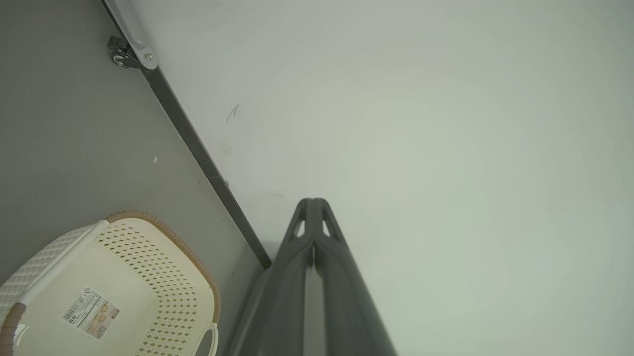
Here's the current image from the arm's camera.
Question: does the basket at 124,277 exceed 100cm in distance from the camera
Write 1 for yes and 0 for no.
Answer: 0

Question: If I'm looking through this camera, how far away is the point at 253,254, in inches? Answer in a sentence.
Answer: The point at 253,254 lies at roughly 34.4in from the camera.

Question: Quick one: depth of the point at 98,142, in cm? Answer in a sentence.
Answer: The distance from the camera to the point at 98,142 is 43.2cm.

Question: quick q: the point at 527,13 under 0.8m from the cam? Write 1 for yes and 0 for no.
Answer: 1

